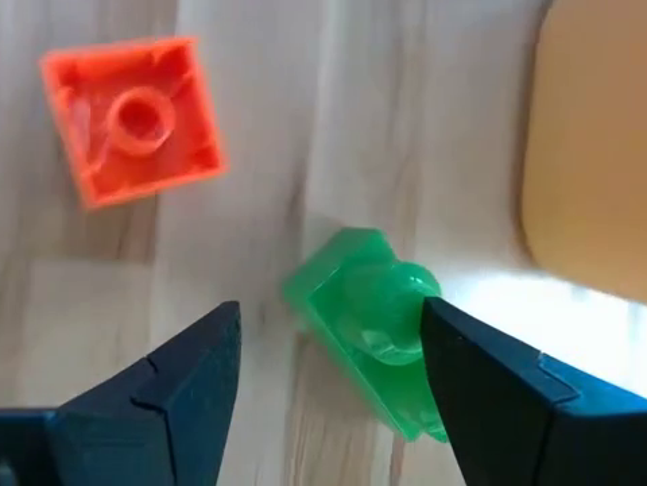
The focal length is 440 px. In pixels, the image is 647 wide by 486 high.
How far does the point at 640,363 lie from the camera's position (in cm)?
22.2

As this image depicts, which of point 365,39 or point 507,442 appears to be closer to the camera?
point 507,442

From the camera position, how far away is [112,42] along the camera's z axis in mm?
107

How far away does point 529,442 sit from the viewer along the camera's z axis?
0.215 feet

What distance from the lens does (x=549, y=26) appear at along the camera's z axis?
0.575ft

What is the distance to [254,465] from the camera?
5.22 inches

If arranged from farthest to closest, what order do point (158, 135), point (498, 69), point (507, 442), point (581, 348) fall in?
point (581, 348) > point (498, 69) > point (158, 135) > point (507, 442)

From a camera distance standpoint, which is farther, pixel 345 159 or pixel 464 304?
pixel 464 304

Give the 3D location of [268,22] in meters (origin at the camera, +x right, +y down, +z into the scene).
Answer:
(-0.016, -0.063, 0.124)

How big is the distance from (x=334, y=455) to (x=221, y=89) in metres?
0.121

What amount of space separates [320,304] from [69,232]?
0.221ft

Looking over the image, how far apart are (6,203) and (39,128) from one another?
0.064 feet

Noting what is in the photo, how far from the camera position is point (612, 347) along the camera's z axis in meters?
0.211

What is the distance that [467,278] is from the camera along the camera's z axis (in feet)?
0.544

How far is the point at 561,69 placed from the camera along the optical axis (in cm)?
16.8

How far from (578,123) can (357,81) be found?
0.082 m

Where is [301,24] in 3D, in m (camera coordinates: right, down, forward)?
(-0.007, -0.064, 0.128)

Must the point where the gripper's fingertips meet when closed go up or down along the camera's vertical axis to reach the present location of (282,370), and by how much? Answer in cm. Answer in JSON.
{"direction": "down", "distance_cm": 2.0}

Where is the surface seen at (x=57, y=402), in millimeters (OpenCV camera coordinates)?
(-68, 41, 106)

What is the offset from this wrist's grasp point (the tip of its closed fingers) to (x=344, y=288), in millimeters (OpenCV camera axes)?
(3, -7, 12)

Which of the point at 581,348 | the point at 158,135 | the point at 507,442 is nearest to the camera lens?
the point at 507,442

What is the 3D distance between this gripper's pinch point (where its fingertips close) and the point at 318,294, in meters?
0.012

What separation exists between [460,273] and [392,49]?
82 millimetres

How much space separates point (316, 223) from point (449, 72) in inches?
2.90

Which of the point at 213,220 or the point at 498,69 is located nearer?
the point at 213,220

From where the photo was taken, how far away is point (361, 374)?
0.122 m

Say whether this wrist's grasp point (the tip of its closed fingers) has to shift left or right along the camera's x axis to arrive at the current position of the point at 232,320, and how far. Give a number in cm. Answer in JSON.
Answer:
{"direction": "left", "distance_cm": 2.3}
